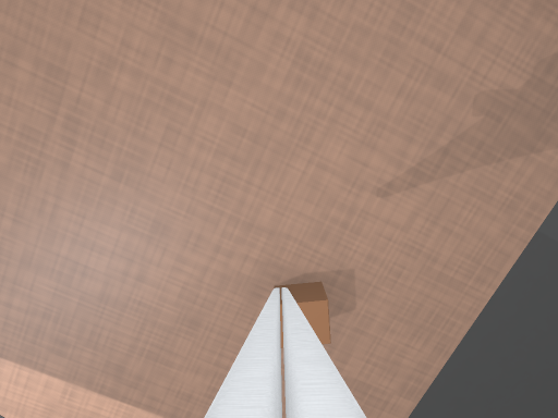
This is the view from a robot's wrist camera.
(1) Checking: how far is the block at pixel x=311, y=308 from my camera right now?
Options: 17.5 centimeters | 12.4 centimeters | 34.9 centimeters | 24.7 centimeters
Solution: 17.5 centimeters
(2) farther from camera: the point at x=485, y=70 or the point at x=523, y=381?
Options: the point at x=523, y=381 | the point at x=485, y=70
Solution: the point at x=523, y=381
(3) Depth reading at the point at x=17, y=321?
Options: 10.6 centimeters | 20.4 centimeters | 5.5 centimeters
Solution: 20.4 centimeters
(4) If you stretched a string from the block at pixel x=311, y=308 straight to the point at x=540, y=414, how long would it be?
Options: 169.7 centimeters | 365.2 centimeters
Solution: 169.7 centimeters
